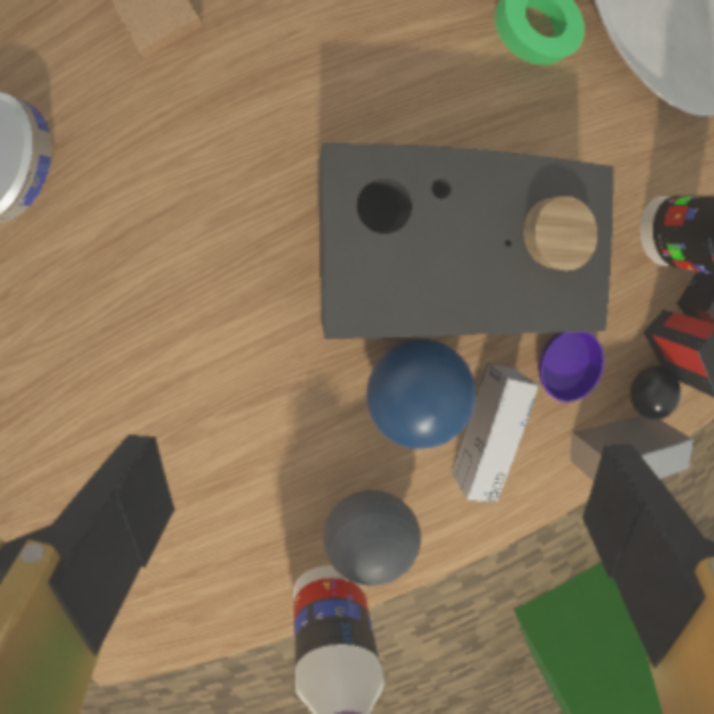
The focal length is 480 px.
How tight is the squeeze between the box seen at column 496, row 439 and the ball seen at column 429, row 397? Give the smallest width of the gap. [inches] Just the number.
0.7

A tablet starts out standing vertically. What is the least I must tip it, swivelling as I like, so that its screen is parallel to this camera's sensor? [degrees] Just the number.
74

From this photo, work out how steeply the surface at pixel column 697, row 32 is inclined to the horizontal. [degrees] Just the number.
0

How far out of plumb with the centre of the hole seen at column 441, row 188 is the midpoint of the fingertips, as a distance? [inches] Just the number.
3.8

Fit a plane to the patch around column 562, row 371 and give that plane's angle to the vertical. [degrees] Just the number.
90

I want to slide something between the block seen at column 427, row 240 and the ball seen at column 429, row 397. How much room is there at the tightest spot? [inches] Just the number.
0.3

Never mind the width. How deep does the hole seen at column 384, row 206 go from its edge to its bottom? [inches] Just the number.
1.5

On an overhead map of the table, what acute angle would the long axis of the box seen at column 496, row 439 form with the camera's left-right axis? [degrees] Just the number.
76

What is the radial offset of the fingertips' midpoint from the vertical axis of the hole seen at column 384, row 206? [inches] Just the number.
2.9

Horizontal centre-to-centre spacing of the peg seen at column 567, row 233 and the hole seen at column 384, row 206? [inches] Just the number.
3.9

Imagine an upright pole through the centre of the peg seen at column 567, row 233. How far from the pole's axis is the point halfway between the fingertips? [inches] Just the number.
5.4

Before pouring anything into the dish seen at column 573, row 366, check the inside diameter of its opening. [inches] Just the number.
2.0

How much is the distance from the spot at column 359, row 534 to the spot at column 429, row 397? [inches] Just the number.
3.9

